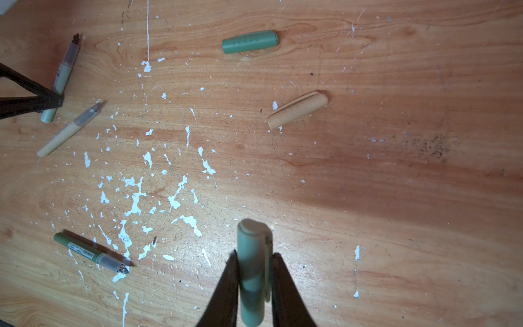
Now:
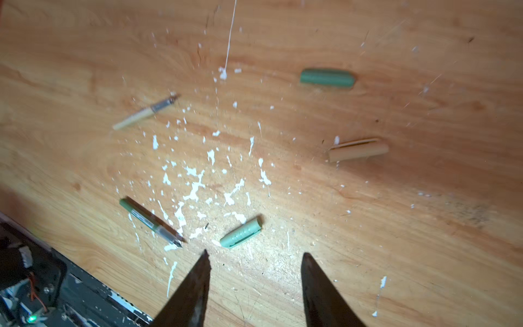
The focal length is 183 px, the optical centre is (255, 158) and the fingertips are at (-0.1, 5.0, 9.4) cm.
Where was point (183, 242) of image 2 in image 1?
[132, 266]
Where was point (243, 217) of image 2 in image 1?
[192, 219]
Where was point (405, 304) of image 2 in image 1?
[386, 273]
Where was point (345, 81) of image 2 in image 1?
[268, 41]
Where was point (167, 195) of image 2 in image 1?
[107, 216]
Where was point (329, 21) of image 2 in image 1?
out of view
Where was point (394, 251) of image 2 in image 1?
[361, 213]
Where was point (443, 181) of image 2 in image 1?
[393, 120]
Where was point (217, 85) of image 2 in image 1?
[142, 80]
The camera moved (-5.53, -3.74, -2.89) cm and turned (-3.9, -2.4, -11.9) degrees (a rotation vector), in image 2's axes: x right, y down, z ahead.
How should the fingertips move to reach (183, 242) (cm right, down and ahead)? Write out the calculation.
Match in image 1: (132, 266)
Lens distortion: small
Without the rotation = (132, 266) rotated by (3.9, 2.4, 11.9) degrees = (129, 222)
Shift in x = 129 - 183 = -54 px
Pixels from centre = 129 - 255 = -126 px
Depth = (focal length × move right - pixels from centre × move ahead) / shift = (183 × (-5.53) - (-126) × (-2.89)) / (-54) = (-1011.99 - 364.14) / (-54) = -1376.13 / (-54) = 25.5 cm
Right of the camera ≈ -10.0 cm
Down from the camera ≈ 10.9 cm
From the fingertips = (right, down, depth) - fingertips = (-10.0, 10.9, 25.5) - (-0.1, 5.0, 9.4) = (-9.9, 5.9, 16.1) cm
Would the fingertips close on that exact spot? no
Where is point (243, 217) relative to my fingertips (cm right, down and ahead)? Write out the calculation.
Match in image 1: (192, 219)
Lens distortion: small
Without the rotation = (192, 219) rotated by (3.9, 2.4, 11.9) degrees = (192, 192)
Shift in x = 192 - 243 = -51 px
Pixels from centre = 192 - 255 = -63 px
Depth = (focal length × move right - pixels from centre × move ahead) / shift = (183 × (-5.53) - (-63) × (-2.89)) / (-51) = (-1011.99 - 182.07) / (-51) = -1194.06 / (-51) = 23.4 cm
Right of the camera ≈ -1.6 cm
Down from the camera ≈ 7.1 cm
From the fingertips = (right, down, depth) - fingertips = (-1.6, 7.1, 23.4) - (-0.1, 5.0, 9.4) = (-1.5, 2.1, 14.0) cm
Would the fingertips close on that exact spot? no
